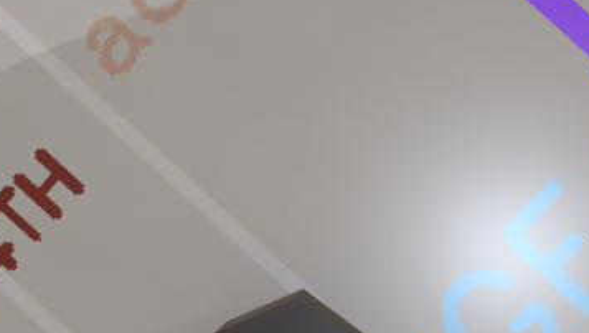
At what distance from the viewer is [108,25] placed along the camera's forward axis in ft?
0.574

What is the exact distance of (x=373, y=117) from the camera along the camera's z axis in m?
0.170

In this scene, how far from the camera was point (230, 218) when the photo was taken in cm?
17.2

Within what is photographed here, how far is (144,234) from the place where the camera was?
17.4 centimetres

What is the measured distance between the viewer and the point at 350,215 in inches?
6.71
